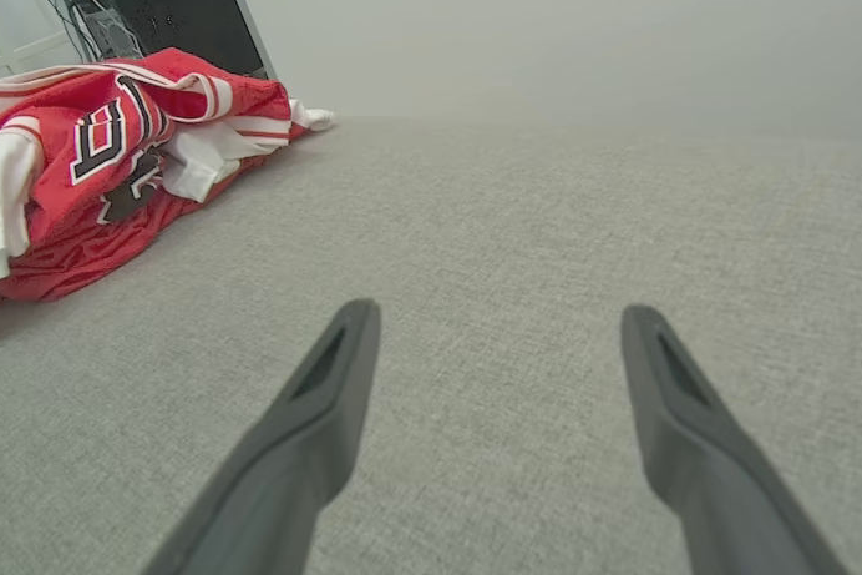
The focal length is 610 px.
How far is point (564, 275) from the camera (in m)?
0.245
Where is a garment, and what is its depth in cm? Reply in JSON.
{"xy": [39, 197], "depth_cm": 31.2}
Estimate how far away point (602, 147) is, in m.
0.365
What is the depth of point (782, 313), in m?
0.203
